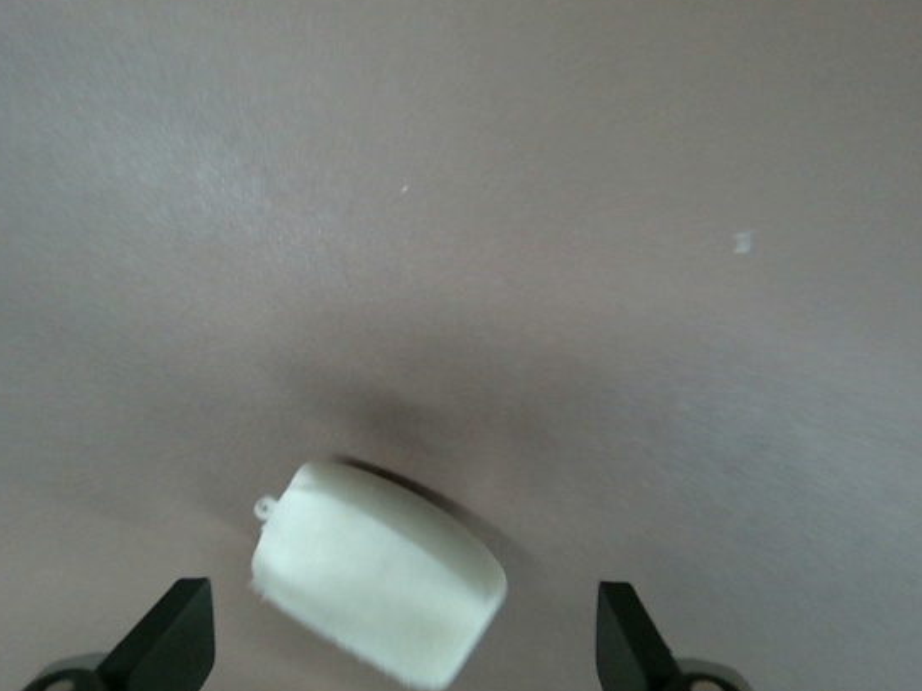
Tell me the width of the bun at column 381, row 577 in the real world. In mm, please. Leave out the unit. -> 45
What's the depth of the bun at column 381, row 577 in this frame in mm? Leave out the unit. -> 164
